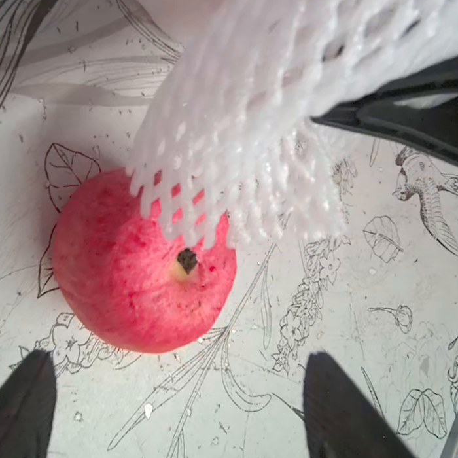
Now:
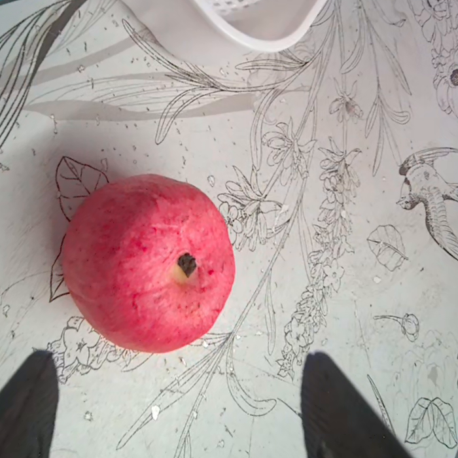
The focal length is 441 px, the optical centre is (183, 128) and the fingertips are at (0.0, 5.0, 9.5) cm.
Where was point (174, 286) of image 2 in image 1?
[174, 284]
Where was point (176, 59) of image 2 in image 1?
[173, 42]
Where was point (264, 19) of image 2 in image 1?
[266, 0]
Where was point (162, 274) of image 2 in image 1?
[162, 271]
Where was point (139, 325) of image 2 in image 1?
[136, 325]
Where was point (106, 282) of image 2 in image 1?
[101, 280]
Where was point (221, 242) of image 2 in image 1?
[223, 237]
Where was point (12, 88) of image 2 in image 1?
out of view
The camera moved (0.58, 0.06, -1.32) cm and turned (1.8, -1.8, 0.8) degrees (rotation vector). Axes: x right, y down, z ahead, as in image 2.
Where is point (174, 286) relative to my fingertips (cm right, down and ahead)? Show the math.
Same point in image 1: (174, 284)
Lens distortion: small
Corrected for the turn = (174, 284) rotated by (-1.8, 1.8, -0.8) degrees = (190, 300)
Shift in x = 190 - 174 = 16 px
Pixels from centre = 190 - 183 = 7 px
Depth = (focal length * move right - pixels from centre * move ahead) / shift = (441 * 0.58 - 7 * (-1.32)) / 16 = (255.78 - (-9.24)) / 16 = 265.02 / 16 = 16.6 cm
Right of the camera: about -0.3 cm
Down from the camera: about 5.6 cm
From the fingertips = (right, down, depth) - fingertips = (-0.3, 5.6, 16.6) - (0.0, 5.0, 9.5) = (-0.3, 0.6, 7.1) cm
Is that point where the fingertips would close? no
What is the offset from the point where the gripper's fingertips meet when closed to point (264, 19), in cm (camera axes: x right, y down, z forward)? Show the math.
Same point in image 1: (266, 0)
Lens distortion: small
Corrected for the turn = (266, 0) rotated by (-1.8, 1.8, -0.8) degrees = (278, 13)
Shift in x = 278 - 264 = 14 px
Pixels from centre = 278 - 183 = 95 px
Depth = (focal length * move right - pixels from centre * move ahead) / shift = (441 * 0.58 - 95 * (-1.32)) / 14 = (255.78 - (-125.4)) / 14 = 381.18 / 14 = 27.2 cm
Right of the camera: about 5.0 cm
Down from the camera: about -6.3 cm
From the fingertips = (right, down, depth) - fingertips = (5.0, -6.3, 27.2) - (0.0, 5.0, 9.5) = (5.0, -11.3, 17.7) cm
Is that point where the fingertips would close? no
